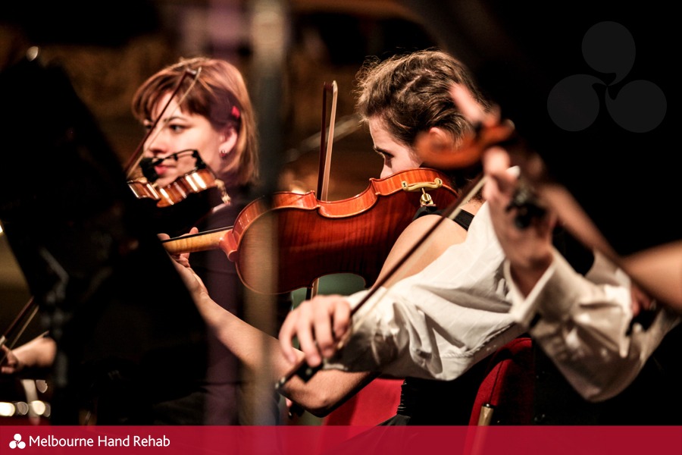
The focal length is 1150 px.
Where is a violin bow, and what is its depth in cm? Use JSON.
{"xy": [325, 158], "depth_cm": 179.8}
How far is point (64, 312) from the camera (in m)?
1.470
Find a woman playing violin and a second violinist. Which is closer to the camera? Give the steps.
Woman playing violin: at (395, 139), depth ≈ 167.0 cm
Second violinist: at (235, 167), depth ≈ 205.1 cm
Comparison: 167.0 < 205.1
Answer: woman playing violin
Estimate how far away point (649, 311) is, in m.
1.265
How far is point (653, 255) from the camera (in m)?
1.157
